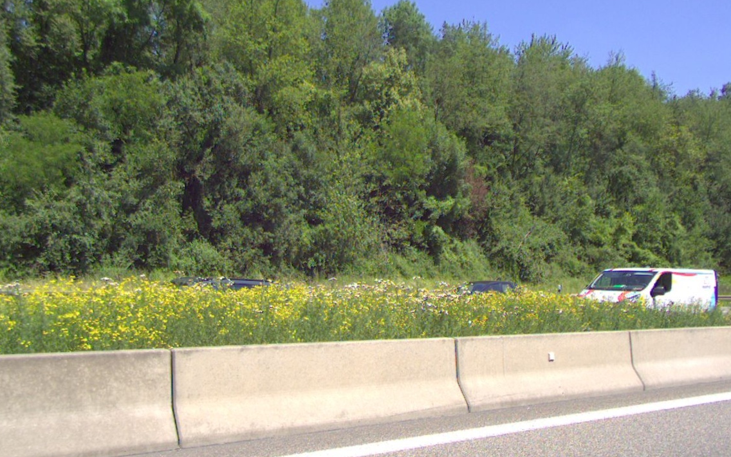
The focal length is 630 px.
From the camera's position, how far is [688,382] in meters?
9.99

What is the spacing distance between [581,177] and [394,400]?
67.5m

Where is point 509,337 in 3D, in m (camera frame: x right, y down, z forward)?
(1.79, 1.33, 8.20)

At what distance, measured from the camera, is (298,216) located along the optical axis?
3758 centimetres

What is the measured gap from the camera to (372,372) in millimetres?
6773

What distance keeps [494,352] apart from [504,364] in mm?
234

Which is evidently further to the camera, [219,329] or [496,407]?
[496,407]

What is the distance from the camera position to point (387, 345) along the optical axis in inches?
274

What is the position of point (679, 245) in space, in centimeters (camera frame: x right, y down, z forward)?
(2823, 165, 6186)

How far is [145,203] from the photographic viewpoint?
107 ft

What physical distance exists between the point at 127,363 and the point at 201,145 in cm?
3335

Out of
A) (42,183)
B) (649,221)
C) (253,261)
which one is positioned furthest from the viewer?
(649,221)

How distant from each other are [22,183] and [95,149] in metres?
3.79

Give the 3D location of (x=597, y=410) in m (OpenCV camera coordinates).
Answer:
(2.66, 2.04, 7.62)

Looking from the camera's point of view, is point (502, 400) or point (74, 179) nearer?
point (502, 400)

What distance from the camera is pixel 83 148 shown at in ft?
105

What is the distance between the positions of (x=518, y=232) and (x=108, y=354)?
47245 mm

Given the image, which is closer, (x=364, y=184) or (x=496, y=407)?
(x=496, y=407)

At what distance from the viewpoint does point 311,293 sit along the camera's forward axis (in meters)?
8.16

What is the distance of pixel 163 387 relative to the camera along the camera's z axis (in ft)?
17.5

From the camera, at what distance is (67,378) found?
4.83 metres

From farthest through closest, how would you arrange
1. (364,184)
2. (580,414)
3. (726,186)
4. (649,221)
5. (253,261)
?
1. (726,186)
2. (649,221)
3. (364,184)
4. (253,261)
5. (580,414)

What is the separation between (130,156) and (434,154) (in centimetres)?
2226
